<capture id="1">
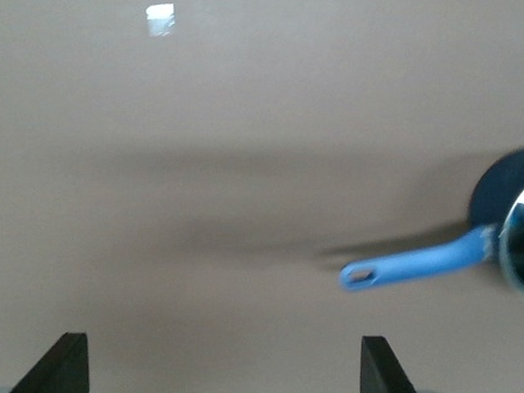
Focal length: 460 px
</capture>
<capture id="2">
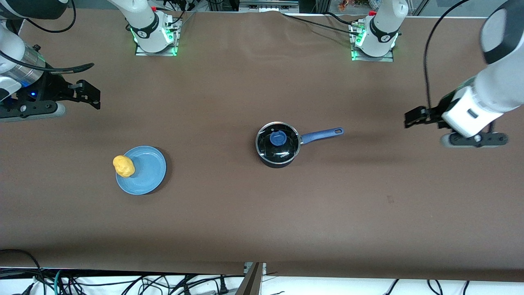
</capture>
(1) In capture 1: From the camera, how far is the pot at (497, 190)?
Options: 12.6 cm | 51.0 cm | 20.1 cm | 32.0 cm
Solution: 51.0 cm
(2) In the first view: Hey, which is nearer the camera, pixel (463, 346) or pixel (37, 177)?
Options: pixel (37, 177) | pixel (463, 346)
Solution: pixel (37, 177)
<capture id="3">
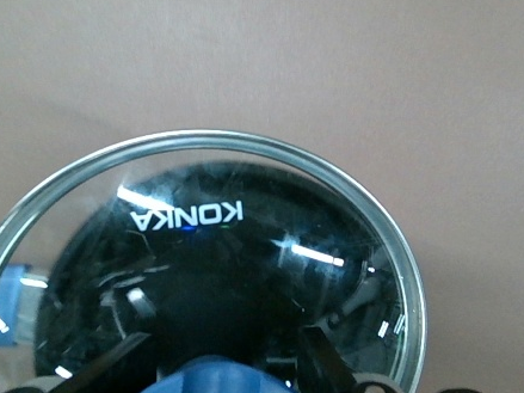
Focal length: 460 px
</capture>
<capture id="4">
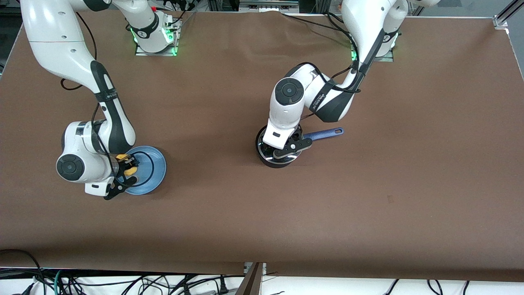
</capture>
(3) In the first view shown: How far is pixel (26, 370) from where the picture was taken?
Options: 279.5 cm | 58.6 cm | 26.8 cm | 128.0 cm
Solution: 58.6 cm
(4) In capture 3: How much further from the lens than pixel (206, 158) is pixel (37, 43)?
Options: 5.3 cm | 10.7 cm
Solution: 5.3 cm
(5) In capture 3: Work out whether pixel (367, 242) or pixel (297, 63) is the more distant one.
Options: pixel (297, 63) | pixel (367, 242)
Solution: pixel (297, 63)
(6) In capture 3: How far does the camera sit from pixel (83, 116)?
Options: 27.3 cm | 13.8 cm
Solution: 27.3 cm
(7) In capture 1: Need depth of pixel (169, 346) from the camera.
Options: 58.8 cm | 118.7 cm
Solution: 58.8 cm
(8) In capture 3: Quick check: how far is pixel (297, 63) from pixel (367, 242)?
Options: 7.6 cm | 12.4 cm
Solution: 12.4 cm
